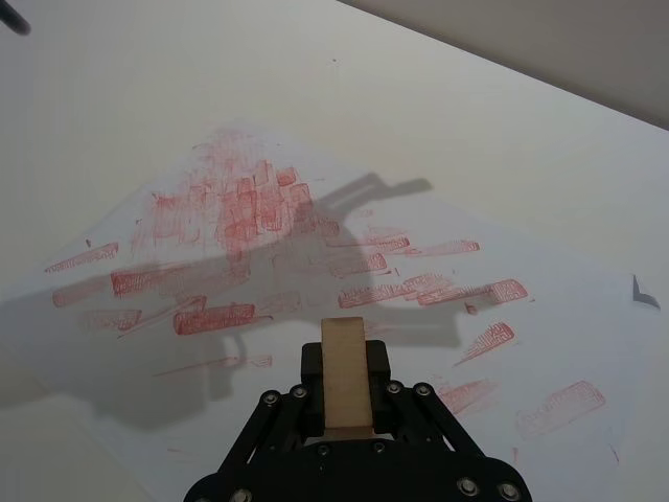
For the spot at (552, 245) versus the spot at (185, 478), the deeper object is the spot at (552, 245).
The camera sees the spot at (297, 409) at a depth of 5.4 in.
Measured in 3D, the distance from the spot at (185, 478) to the spot at (191, 18) is 15.0 in.
Measured from the camera, the closer of the spot at (191, 18) and the paper at pixel (544, 335) is the paper at pixel (544, 335).
Of the spot at (373, 123) and the spot at (310, 236), the shallower in depth is the spot at (310, 236).
Measured in 3D, the distance from the paper at pixel (544, 335) to the spot at (310, 236) is 5.2 in.
The camera is separated from the spot at (503, 432) by 6.9 in.
